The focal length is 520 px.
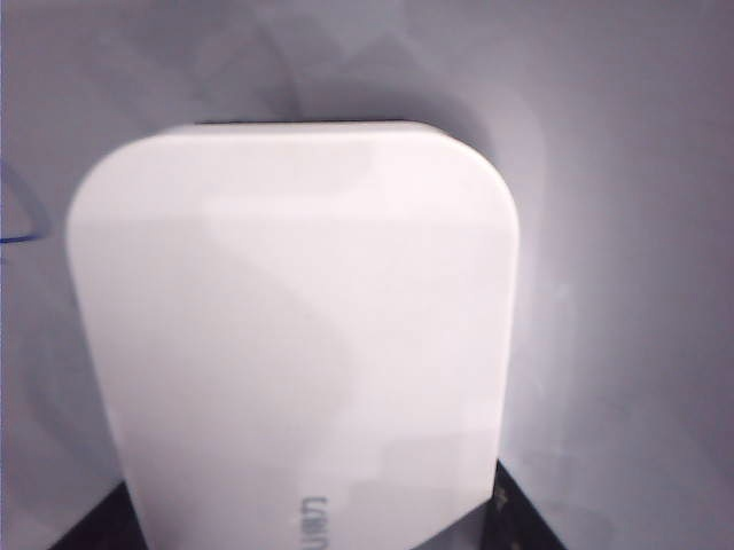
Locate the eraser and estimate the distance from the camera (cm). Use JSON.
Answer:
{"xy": [299, 344], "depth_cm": 7.7}

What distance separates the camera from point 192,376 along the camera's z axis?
78mm

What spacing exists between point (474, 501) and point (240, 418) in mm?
42

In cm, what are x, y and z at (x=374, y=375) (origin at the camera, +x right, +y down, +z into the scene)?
(0.0, 1.6, 8.0)

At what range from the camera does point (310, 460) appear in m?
0.085

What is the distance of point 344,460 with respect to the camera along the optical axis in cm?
8.5

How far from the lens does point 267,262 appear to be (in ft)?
0.240

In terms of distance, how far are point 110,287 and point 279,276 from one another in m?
0.023

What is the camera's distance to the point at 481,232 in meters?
0.074

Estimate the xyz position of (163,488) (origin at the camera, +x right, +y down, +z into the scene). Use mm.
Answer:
(-34, 35, 84)

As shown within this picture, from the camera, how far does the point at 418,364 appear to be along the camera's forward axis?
0.080 metres

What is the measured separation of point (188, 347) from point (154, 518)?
1.26 inches

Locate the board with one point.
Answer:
(641, 229)

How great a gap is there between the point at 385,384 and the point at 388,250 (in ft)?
0.071

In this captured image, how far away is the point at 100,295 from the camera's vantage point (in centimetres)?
7.3

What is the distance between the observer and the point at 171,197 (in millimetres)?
69
